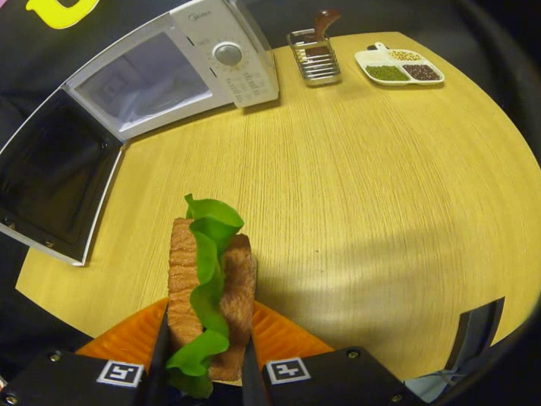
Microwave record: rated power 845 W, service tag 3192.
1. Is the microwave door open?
Yes, it's open.
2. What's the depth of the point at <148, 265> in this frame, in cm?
28.9 centimeters.
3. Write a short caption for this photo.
A gripper holds a toy-like sandwich above a wooden table with a microwave at the back.
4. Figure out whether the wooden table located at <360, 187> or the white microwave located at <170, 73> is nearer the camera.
The wooden table.
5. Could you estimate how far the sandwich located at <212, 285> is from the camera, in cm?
10.4 centimeters.
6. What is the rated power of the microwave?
845 W
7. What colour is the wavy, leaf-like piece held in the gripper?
It is bright green.
